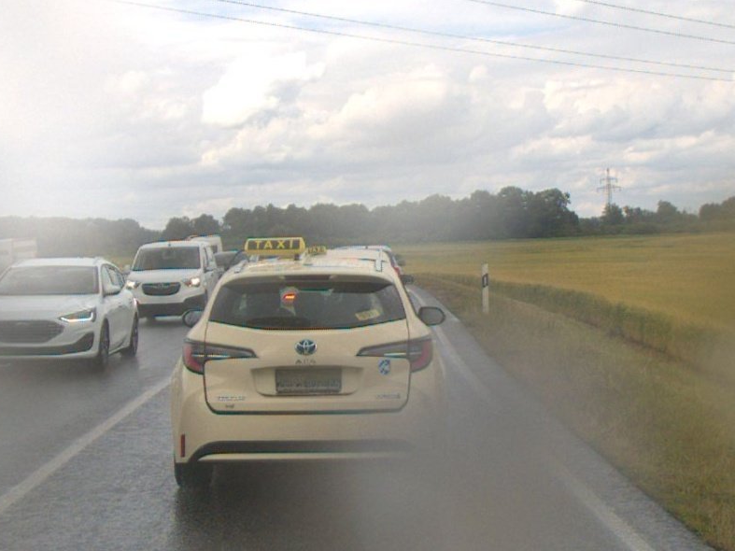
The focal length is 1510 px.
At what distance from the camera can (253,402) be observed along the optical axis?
8753 mm

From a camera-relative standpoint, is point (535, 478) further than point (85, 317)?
No

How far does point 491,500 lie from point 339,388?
127 centimetres

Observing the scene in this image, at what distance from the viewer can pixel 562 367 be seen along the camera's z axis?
1687 cm

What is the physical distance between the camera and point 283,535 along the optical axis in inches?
332

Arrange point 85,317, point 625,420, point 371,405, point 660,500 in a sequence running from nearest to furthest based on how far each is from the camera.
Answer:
point 371,405 → point 660,500 → point 625,420 → point 85,317

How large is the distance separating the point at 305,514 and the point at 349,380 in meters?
0.78

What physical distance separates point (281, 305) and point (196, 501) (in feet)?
5.98

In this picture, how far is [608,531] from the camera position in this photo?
27.1ft

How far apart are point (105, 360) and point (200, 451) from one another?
11.7 metres

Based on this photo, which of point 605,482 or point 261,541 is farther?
point 605,482

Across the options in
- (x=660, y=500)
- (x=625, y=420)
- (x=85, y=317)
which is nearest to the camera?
(x=660, y=500)

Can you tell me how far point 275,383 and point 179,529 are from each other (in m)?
0.97

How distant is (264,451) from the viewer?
29.0ft

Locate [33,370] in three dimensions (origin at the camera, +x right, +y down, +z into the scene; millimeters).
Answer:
(-4413, 1195, 19841)

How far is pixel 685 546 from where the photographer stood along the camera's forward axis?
789 centimetres

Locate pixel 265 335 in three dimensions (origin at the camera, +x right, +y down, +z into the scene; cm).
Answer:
(-60, 34, 880)

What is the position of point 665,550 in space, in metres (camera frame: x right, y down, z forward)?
(1.51, 1.33, 7.73)

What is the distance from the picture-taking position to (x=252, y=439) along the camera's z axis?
8707 millimetres

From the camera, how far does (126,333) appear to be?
21.4m

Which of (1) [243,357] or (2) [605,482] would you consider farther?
(2) [605,482]

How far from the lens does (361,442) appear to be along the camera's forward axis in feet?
28.5

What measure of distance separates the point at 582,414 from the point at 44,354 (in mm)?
8592
